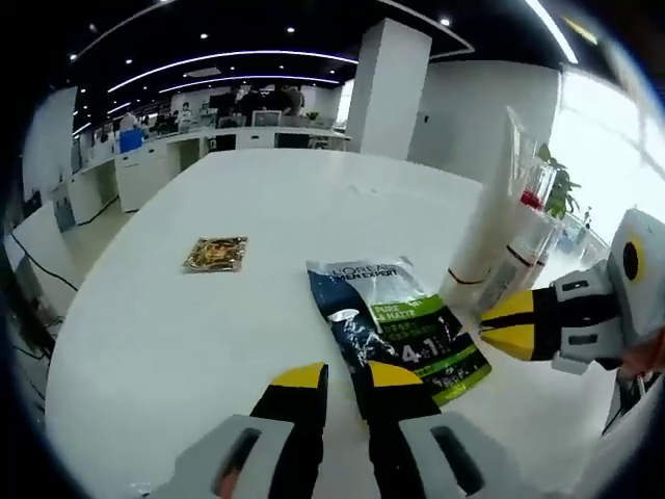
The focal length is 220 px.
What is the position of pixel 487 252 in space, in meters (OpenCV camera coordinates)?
(0.123, -0.008, 0.156)

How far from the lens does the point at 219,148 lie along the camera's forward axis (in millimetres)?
2153

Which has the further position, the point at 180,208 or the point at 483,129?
the point at 483,129

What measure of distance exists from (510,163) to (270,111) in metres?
3.153

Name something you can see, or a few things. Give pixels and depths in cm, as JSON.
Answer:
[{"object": "small gold-patterned packet", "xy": [216, 254], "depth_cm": 20.6}]

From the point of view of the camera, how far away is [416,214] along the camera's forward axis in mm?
375

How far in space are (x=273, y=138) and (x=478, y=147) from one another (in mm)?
2166

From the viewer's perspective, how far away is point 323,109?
3.386m

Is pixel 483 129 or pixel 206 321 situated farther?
pixel 483 129

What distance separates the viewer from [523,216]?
0.420ft

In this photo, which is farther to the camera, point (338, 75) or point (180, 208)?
point (338, 75)

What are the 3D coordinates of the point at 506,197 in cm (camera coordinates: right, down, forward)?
(12.7, -5.0, 13.0)

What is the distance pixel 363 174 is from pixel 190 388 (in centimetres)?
58.1

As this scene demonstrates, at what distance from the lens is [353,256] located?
240 millimetres

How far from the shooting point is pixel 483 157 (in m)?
1.819

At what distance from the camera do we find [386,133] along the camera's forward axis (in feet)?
6.978

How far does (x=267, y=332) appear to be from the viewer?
14.7cm

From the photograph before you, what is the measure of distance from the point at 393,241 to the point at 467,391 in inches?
7.92
